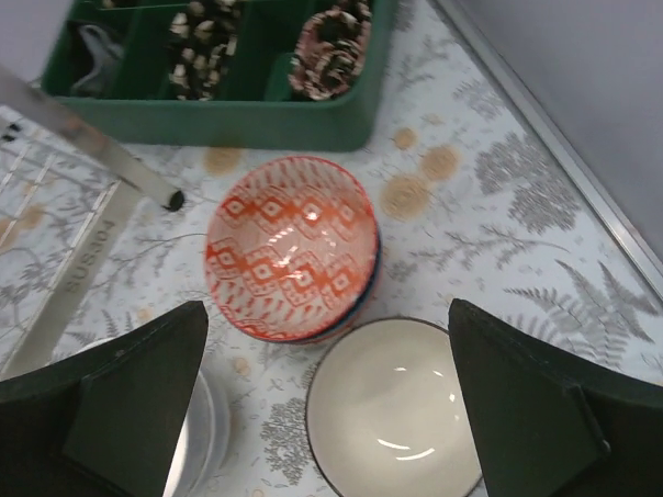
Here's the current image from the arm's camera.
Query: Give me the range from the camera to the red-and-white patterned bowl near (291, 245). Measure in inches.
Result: 12.5
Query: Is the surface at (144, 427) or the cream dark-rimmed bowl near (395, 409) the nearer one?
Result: surface at (144, 427)
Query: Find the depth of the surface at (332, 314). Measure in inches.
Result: 11.0
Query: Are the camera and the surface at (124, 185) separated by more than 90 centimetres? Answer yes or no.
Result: No
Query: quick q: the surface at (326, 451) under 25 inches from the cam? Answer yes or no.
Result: Yes
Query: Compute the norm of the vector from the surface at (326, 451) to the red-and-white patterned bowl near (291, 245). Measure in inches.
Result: 5.5
